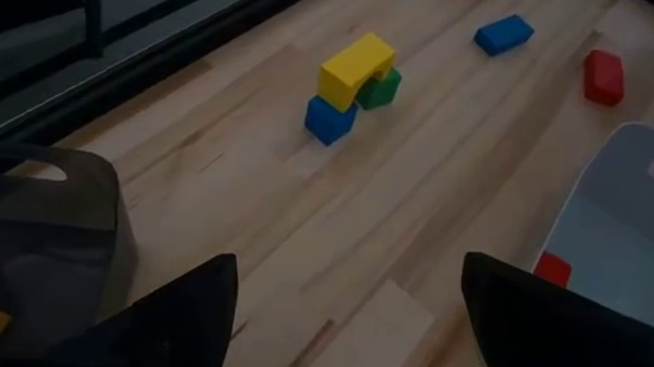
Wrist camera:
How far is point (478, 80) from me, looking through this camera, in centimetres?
42.2 cm
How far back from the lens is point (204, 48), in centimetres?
37.9 cm
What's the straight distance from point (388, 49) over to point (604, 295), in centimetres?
24.9 cm
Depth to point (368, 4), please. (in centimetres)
46.1 cm
